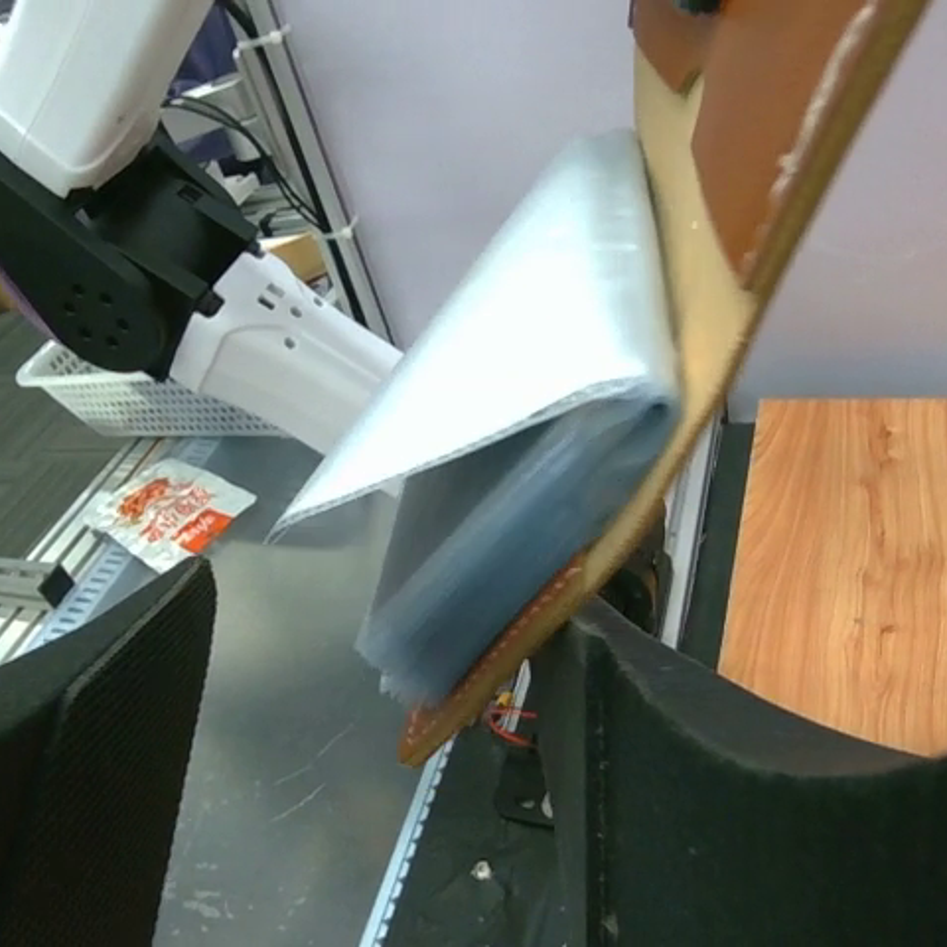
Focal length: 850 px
gripper tip distance to the brown cover at pixel <746, 137>: 0.091 m
